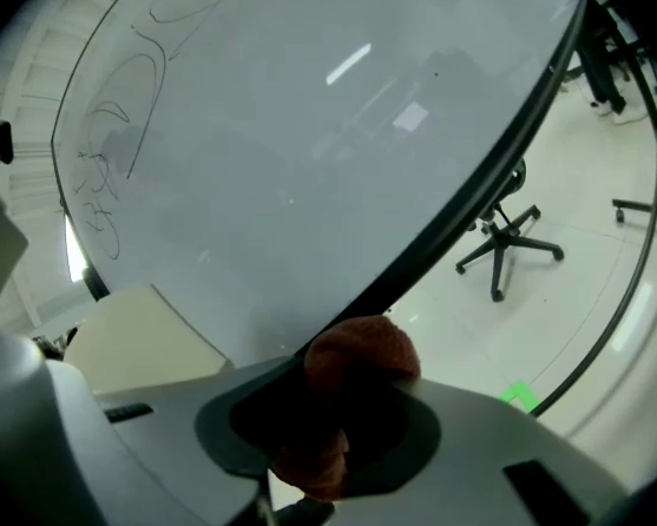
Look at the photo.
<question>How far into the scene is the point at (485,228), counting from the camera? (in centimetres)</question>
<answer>107.4 cm</answer>
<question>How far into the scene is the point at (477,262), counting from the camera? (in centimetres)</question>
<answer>102.0 cm</answer>
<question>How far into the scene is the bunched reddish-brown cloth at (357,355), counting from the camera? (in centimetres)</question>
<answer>9.1 cm</answer>
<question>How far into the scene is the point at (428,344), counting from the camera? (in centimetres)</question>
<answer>92.6 cm</answer>
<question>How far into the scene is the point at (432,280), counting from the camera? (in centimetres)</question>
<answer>126.3 cm</answer>
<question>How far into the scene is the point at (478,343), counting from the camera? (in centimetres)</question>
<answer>68.5 cm</answer>
